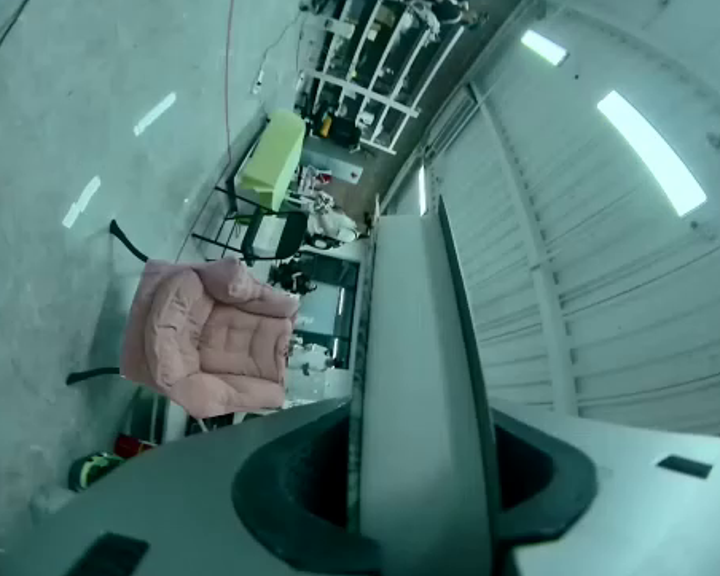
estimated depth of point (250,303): 1287 millimeters.
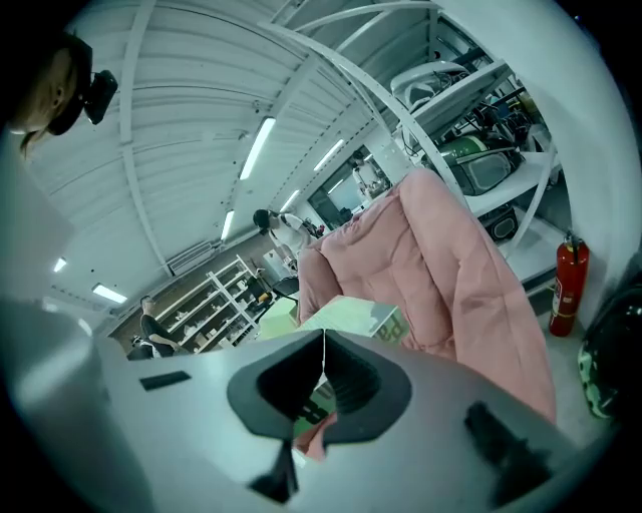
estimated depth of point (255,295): 3933 millimeters.
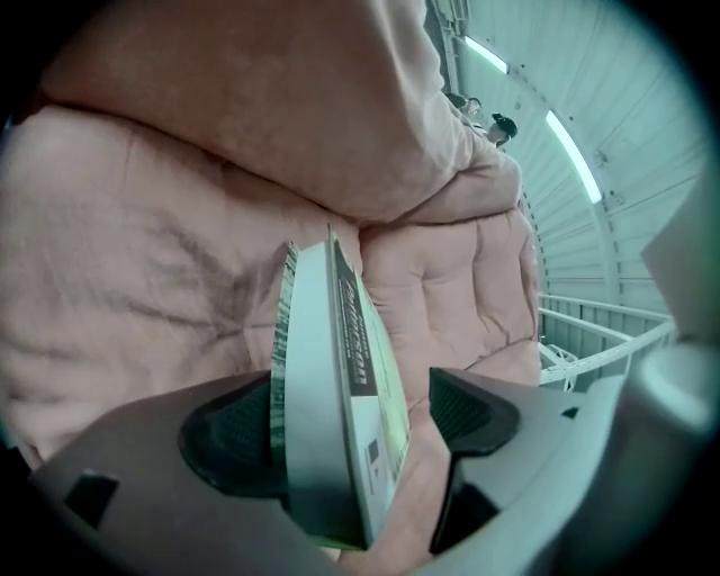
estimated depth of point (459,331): 346 millimeters.
